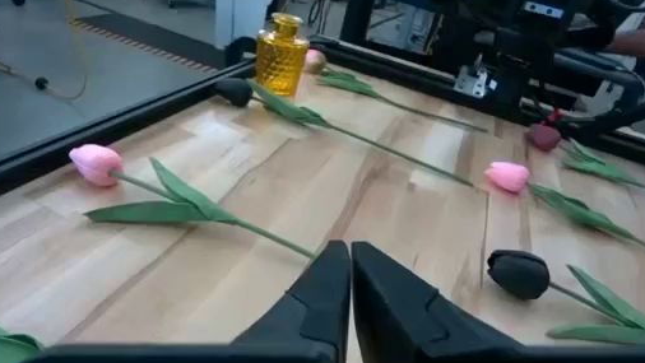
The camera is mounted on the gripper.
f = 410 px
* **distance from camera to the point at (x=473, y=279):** 13 inches
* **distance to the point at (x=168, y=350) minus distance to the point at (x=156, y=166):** -12 inches
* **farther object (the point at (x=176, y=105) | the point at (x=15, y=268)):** The point at (x=176, y=105)
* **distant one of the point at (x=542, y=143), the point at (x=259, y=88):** The point at (x=542, y=143)
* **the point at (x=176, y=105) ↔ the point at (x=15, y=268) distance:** 10 inches
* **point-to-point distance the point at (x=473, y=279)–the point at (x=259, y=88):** 13 inches
